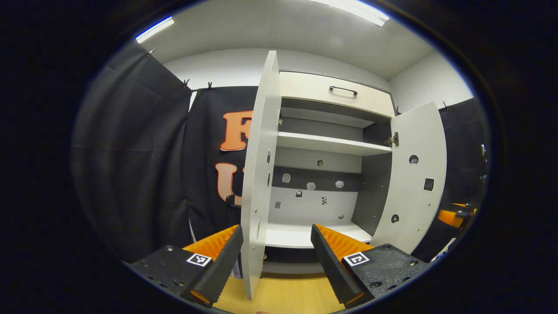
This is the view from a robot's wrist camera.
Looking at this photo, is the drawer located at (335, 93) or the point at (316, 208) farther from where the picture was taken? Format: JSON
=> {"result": "point at (316, 208)"}
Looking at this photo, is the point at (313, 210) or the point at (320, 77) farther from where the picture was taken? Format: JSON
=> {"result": "point at (313, 210)"}
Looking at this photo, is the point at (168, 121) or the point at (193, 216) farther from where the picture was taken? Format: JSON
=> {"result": "point at (193, 216)"}
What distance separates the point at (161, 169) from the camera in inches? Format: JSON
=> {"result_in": 23.9}
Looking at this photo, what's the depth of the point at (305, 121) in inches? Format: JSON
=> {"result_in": 28.1}
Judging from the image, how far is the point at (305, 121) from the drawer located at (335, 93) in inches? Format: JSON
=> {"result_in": 10.9}
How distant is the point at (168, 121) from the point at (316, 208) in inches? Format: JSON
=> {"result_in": 42.4}
